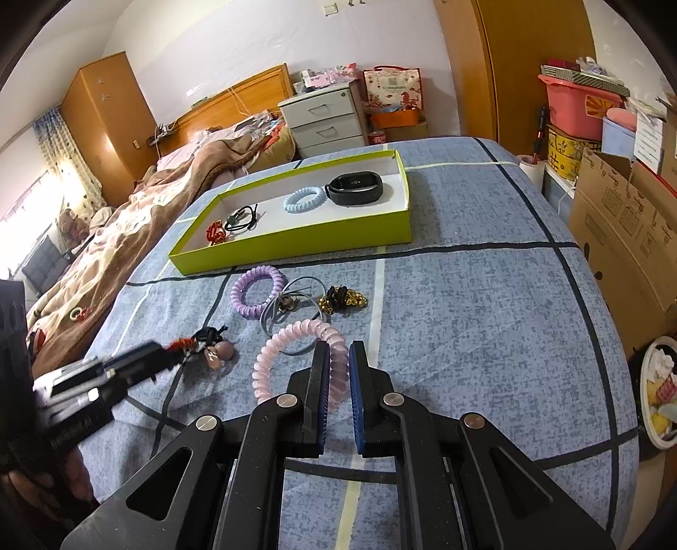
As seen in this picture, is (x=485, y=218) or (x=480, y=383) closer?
(x=480, y=383)

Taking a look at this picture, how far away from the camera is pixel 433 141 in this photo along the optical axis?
352 mm

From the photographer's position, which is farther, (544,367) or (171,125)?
(171,125)

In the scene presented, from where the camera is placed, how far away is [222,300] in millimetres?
233

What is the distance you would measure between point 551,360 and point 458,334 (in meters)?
0.064

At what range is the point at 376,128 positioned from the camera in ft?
4.452

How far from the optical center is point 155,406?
0.161 meters

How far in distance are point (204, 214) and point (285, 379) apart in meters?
0.288

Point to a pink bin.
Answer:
[580,102]

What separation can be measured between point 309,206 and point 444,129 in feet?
5.536

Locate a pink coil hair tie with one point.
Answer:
[292, 339]

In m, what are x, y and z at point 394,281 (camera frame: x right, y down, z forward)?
(0.042, -0.002, 0.190)

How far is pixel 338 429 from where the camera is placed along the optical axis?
0.128m

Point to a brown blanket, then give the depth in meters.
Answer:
[127,237], 0.674 meters

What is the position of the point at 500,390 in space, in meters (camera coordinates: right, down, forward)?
(0.090, 0.058, 0.114)

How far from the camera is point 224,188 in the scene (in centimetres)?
47.9

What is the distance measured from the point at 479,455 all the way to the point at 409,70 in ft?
5.617

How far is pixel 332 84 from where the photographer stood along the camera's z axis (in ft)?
3.771

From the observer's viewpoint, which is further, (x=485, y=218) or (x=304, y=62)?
(x=304, y=62)

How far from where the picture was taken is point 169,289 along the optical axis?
0.276 m
